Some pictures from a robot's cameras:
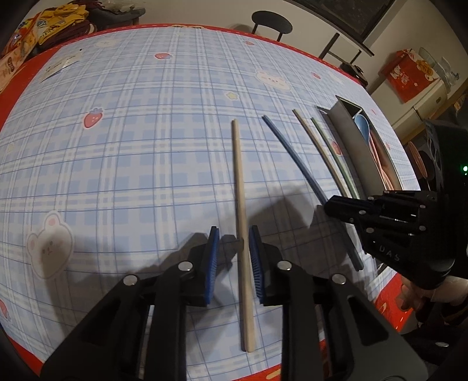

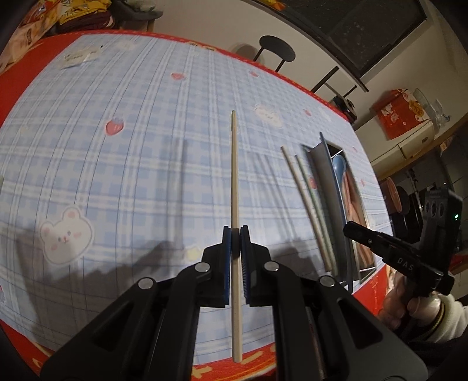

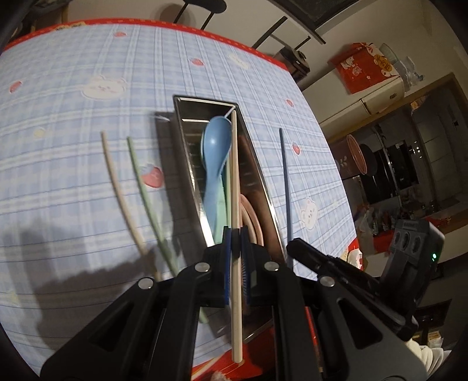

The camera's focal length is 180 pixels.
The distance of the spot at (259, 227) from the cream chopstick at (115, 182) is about 170 mm.
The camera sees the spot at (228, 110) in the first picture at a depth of 198 mm.
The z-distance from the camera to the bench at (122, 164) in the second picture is 168 mm.
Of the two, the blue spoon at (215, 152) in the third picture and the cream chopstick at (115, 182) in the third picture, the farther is the blue spoon.
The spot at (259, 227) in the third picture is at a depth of 212 mm.
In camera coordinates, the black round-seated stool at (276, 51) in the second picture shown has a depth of 844 mm.
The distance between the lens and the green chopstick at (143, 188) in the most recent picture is 171 mm.
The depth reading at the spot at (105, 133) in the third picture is 159 mm.
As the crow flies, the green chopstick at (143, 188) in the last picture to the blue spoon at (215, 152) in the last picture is 91 mm.
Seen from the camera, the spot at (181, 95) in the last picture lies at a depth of 185 mm.
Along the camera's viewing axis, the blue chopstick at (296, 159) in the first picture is 197 mm out.
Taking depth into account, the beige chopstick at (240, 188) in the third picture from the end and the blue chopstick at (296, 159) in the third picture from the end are 83 mm apart.
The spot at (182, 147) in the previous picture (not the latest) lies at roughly 212 mm from the camera.
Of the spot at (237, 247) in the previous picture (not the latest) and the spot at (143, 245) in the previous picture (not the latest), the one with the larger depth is the spot at (143, 245) in the previous picture (not the latest).
